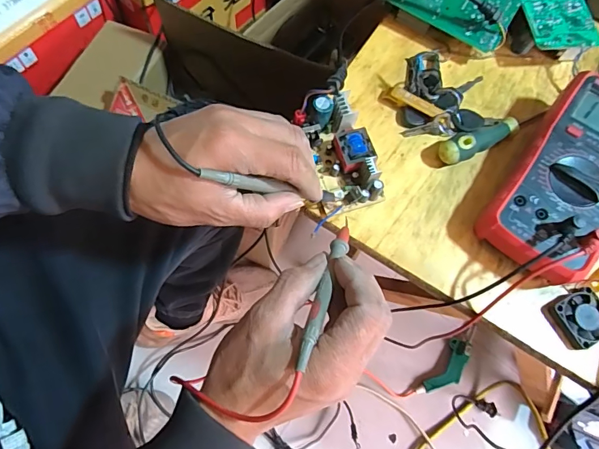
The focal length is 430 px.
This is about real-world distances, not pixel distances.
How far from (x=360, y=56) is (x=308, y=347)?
30.5cm

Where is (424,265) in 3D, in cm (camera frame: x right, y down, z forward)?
(10.6, 3.4, 36.3)

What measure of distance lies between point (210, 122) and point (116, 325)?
259mm

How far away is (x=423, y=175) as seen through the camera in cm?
39.1

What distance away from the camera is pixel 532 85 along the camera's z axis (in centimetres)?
43.7

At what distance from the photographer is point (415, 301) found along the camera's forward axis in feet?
2.198

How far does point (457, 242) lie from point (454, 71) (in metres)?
0.183

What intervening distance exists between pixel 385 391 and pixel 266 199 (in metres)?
0.668

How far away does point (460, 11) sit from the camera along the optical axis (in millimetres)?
424

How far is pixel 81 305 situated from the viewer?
385mm

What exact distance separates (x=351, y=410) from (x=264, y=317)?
0.608 meters

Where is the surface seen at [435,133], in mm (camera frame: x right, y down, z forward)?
(128, -86, 405)

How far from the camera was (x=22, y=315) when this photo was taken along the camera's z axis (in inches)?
14.69

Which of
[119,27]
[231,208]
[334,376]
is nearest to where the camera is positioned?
[334,376]

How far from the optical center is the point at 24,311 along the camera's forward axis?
0.373m

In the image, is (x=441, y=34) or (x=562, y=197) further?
(x=441, y=34)

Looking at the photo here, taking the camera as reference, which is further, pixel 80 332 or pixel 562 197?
pixel 80 332

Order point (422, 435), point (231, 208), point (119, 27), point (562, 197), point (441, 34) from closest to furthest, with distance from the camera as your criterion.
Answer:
point (231, 208) < point (562, 197) < point (441, 34) < point (119, 27) < point (422, 435)

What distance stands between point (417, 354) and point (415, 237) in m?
0.595

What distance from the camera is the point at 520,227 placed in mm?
342

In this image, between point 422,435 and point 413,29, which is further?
point 422,435

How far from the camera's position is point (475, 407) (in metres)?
0.826

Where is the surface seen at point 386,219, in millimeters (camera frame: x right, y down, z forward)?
(76, -4, 374)
